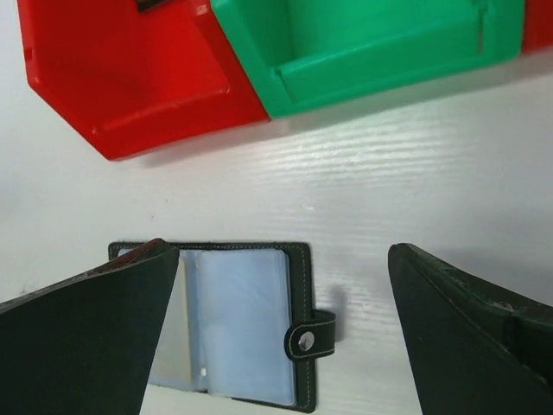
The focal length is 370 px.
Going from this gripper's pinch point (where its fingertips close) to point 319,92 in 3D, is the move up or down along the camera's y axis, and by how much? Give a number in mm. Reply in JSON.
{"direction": "up", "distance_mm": 74}

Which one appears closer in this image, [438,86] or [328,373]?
[438,86]

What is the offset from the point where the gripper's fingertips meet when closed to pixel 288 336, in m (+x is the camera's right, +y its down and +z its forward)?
(0.004, 0.051, 0.050)

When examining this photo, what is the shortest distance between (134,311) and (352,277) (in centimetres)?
13.8

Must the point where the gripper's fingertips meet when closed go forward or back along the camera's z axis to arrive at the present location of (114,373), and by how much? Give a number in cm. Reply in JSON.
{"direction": "back", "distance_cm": 5.1}

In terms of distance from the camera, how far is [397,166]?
0.680ft

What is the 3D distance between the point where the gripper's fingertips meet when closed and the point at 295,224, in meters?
0.084

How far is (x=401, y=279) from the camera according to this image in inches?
5.30

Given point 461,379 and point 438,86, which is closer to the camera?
point 461,379

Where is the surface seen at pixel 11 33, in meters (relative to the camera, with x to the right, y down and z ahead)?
(-0.239, -0.157, 0.339)

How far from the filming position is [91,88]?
0.238 meters

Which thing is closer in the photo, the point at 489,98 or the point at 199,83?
the point at 489,98

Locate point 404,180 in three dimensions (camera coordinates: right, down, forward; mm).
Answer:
(72, -15, 206)

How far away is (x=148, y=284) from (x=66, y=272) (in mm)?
235

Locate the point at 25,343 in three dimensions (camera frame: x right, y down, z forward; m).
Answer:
(-0.044, 0.024, 0.066)

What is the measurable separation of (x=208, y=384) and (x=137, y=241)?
0.115 metres

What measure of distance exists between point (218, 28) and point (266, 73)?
29 millimetres

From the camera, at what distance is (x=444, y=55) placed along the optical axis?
0.538ft

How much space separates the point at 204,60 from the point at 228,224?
0.370 feet

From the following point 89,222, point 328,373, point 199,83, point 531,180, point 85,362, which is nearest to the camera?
point 85,362

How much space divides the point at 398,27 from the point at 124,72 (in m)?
0.184

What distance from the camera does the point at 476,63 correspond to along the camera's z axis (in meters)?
0.166

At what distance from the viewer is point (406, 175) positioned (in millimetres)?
205

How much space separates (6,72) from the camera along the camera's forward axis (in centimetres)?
34.2

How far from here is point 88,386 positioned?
8.6cm

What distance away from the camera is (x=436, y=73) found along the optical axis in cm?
17.2

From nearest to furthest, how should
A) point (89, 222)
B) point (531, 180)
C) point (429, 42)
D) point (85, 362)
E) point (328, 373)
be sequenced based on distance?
point (85, 362)
point (429, 42)
point (531, 180)
point (328, 373)
point (89, 222)
